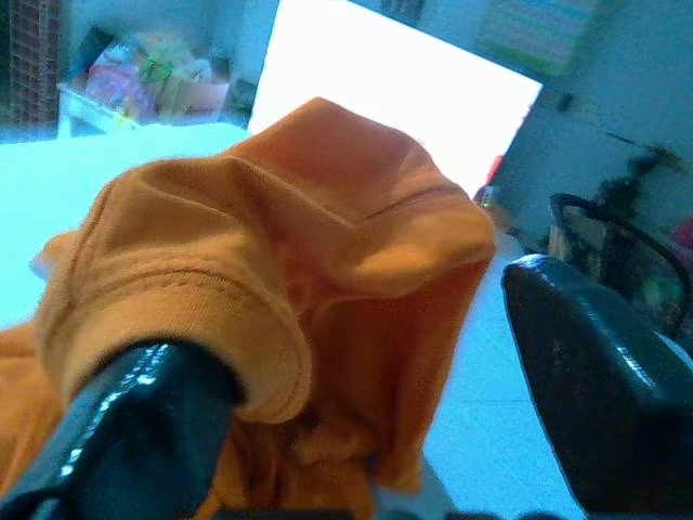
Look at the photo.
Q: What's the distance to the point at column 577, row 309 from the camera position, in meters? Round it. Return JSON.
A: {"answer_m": 0.07}
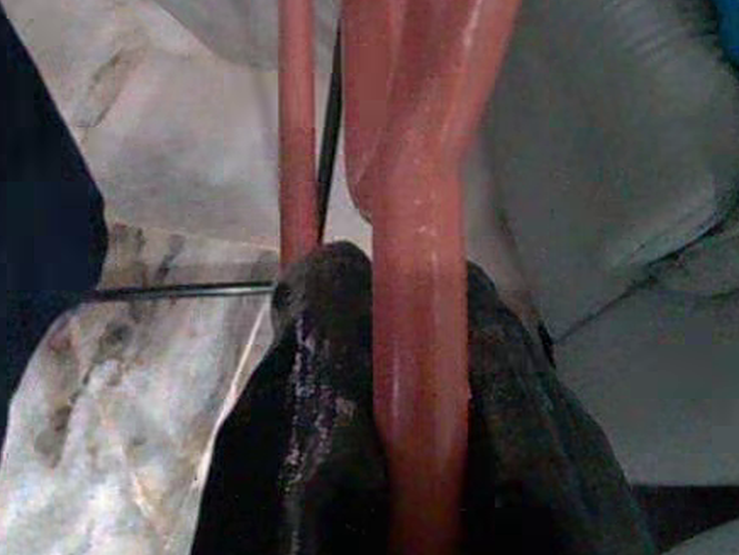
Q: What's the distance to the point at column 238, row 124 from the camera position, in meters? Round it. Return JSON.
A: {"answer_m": 0.96}
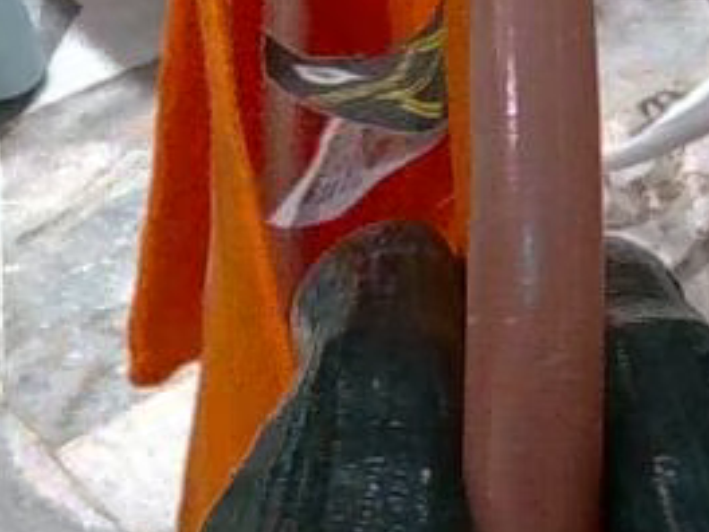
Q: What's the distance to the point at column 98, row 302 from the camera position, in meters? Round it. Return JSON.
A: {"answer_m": 0.93}
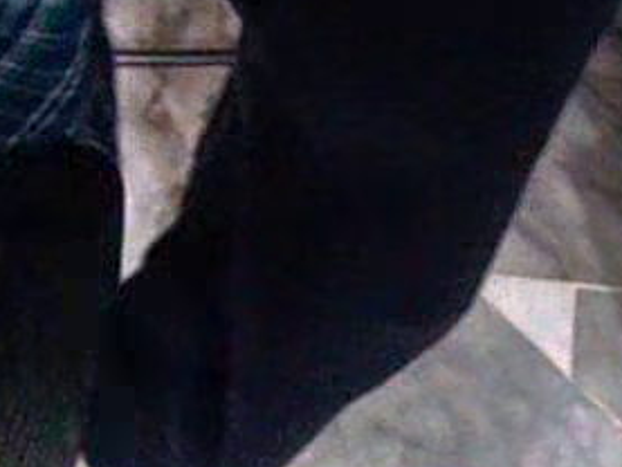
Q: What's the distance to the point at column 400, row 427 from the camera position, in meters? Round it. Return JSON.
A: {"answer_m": 0.83}
